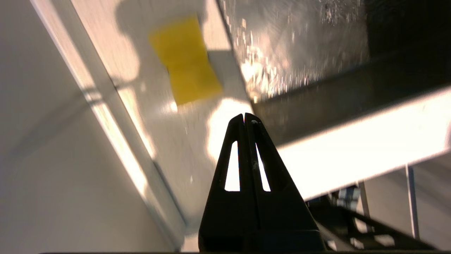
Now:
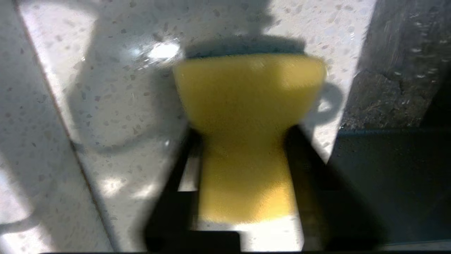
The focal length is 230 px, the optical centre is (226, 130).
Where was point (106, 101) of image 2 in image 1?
[135, 82]
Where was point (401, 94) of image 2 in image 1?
[343, 51]
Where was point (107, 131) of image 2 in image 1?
[139, 97]
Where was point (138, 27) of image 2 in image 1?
[140, 46]
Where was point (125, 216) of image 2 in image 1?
[159, 148]
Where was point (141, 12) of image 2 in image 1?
[139, 40]
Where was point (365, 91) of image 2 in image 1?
[313, 58]
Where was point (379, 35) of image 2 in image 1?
[304, 20]
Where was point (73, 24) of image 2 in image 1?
[117, 53]
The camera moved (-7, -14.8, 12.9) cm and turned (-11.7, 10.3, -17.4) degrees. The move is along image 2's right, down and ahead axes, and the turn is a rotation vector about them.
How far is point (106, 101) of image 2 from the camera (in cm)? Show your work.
In image 1: (135, 82)
Lens distortion: small
With the camera's turn undone = (135, 82) rotated by (11.7, -10.3, 17.4) degrees = (104, -14)
Shift in y = -14 − 101 = -115 px
Pixels from centre = -14 − 130 = -144 px
Depth = (focal length × move down − pixels from centre × move ahead) ÷ shift = (230 × (-14.8) − (-144) × 12.9) ÷ (-115) = (-3404 − (-1857.6)) ÷ (-115) = -1546.4 ÷ (-115) = 13.4 cm
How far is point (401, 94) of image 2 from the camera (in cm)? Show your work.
In image 1: (343, 51)
Lens distortion: small
With the camera's turn undone = (343, 51) rotated by (11.7, -10.3, 17.4) degrees = (326, 38)
Shift in x = 326 − 401 = -75 px
Pixels from centre = 326 − 226 = 100 px
Depth = (focal length × move right − pixels from centre × move ahead) ÷ shift = (230 × (-7) − 100 × 12.9) ÷ (-75) = (-1610 − 1290) ÷ (-75) = -2900 ÷ (-75) = 38.7 cm
